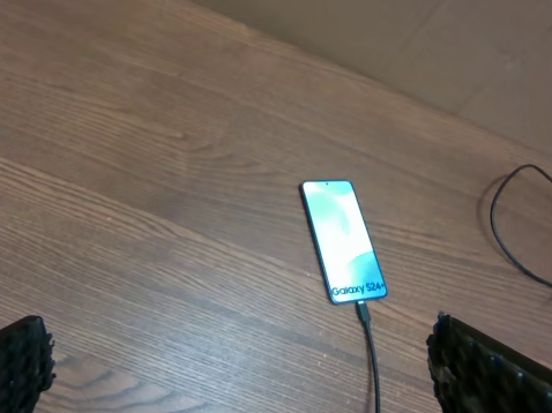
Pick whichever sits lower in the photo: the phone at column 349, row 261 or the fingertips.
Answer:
In the photo, the fingertips appear lower than the phone at column 349, row 261.
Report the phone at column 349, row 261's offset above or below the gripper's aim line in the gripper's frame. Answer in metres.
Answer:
It's 0.184 metres down.
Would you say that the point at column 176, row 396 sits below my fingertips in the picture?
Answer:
Yes.
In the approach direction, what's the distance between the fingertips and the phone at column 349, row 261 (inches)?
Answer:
11.9 inches from the fingertips.
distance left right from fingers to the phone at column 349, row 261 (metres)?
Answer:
My estimate is 0.141 metres right.
